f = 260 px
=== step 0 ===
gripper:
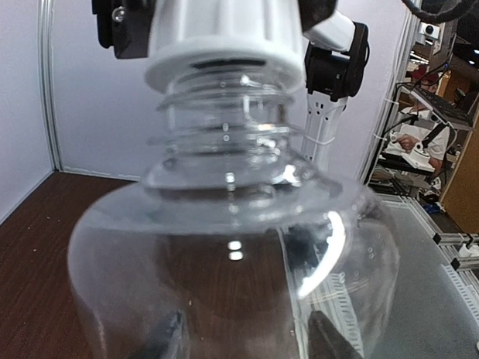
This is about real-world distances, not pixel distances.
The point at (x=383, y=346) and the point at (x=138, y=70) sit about 83.5 centimeters from each other.
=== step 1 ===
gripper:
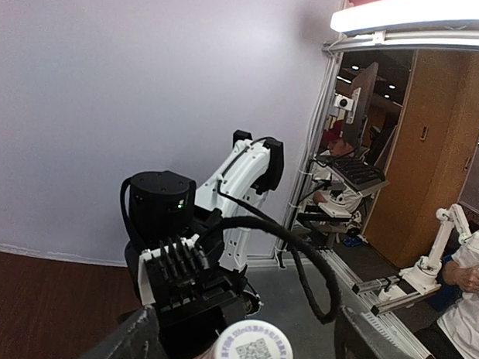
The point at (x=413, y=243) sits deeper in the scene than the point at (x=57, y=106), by 166.6 centimeters.
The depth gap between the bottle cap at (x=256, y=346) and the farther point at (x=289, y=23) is 55.3 centimeters.
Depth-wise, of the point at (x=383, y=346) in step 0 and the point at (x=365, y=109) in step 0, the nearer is the point at (x=383, y=346) in step 0.
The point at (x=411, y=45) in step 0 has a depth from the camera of 55.1 centimeters.
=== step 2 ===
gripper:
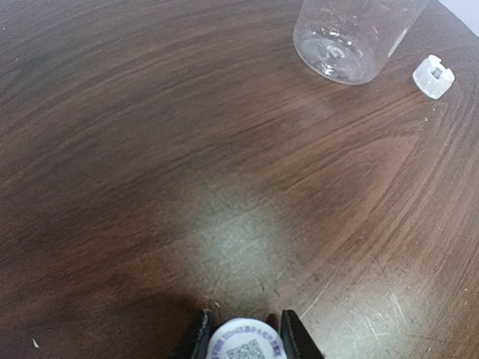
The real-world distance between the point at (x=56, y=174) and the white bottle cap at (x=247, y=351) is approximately 12.0 centimeters.
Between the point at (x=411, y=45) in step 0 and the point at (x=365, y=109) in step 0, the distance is 23.8 centimeters.
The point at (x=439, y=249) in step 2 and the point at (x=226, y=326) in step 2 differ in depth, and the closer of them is the point at (x=226, y=326) in step 2.
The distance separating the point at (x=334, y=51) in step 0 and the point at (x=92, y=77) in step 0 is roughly 63.4 centimeters.
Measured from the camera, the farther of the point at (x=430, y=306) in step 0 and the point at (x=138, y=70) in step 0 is the point at (x=138, y=70) in step 0.
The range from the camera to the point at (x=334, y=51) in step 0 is 34.9 centimeters.
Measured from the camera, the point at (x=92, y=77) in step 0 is 62.8 centimeters away.
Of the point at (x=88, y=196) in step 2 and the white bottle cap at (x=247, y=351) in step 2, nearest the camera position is the white bottle cap at (x=247, y=351) in step 2.
